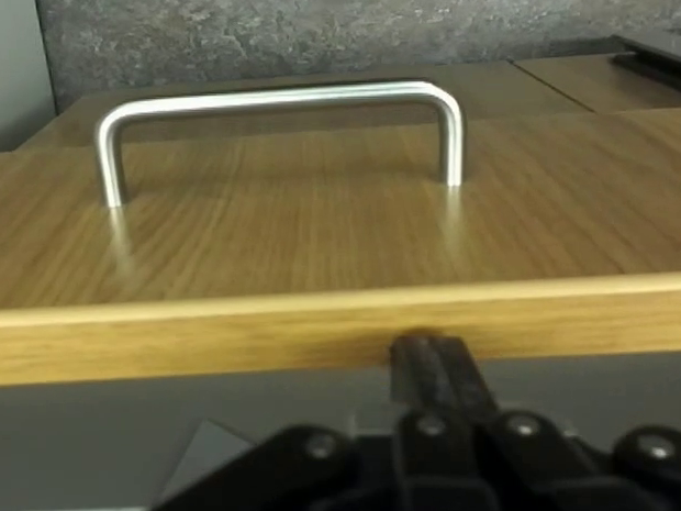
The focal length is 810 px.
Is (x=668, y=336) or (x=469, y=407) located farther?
(x=668, y=336)

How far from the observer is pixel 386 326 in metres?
0.169

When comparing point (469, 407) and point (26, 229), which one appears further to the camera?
point (26, 229)

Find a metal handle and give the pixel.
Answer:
(281,98)

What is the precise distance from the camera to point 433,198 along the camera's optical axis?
0.223m

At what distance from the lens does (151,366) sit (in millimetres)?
169

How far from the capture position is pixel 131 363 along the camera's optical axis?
0.169 meters

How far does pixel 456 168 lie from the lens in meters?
0.233

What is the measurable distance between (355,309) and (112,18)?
34.33 inches

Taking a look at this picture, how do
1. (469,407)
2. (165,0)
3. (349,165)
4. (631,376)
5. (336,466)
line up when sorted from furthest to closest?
(165,0) → (631,376) → (349,165) → (469,407) → (336,466)

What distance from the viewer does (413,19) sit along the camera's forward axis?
3.161 ft

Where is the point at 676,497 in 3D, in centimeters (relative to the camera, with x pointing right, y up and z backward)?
(4.7, -3.4, -11.5)

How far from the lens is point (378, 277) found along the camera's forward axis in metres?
0.175

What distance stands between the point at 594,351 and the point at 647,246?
2.9 centimetres

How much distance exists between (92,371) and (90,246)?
0.041 meters

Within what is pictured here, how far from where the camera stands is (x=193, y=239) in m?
0.202

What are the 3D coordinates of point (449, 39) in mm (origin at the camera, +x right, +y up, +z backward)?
(127, 255, -974)

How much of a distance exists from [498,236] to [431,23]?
2.691ft
